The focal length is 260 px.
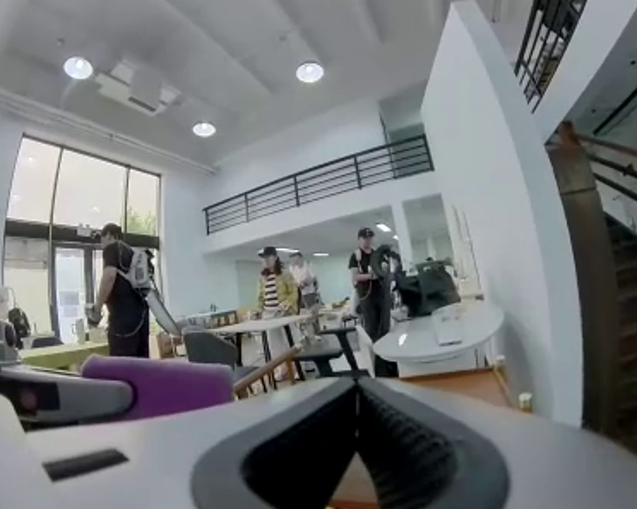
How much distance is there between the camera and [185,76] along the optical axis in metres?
4.010

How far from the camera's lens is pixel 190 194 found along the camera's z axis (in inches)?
222.94

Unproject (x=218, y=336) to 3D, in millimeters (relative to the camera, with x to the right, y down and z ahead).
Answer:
(-599, 481, 1481)

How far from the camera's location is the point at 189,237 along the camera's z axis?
5487 millimetres

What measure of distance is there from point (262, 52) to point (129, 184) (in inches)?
139.80

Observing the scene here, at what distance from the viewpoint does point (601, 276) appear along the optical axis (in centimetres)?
43.5

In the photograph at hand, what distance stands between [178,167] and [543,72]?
21.866 feet

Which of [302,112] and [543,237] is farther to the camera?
[302,112]

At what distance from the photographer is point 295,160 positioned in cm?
511.4

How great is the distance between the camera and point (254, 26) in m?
3.388

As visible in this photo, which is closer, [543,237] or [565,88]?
[543,237]

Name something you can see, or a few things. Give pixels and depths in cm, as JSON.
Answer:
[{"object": "purple cloth", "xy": [160, 381], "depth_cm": 18.1}]

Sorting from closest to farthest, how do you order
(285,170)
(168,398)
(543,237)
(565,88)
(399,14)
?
(168,398), (543,237), (565,88), (399,14), (285,170)

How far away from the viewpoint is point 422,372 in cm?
69.3

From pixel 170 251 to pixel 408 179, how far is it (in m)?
4.782

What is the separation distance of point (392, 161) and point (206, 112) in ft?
13.017

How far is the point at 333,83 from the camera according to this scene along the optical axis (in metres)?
4.641

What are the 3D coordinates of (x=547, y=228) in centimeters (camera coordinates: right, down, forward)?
(61.7, -7.1, 53.9)
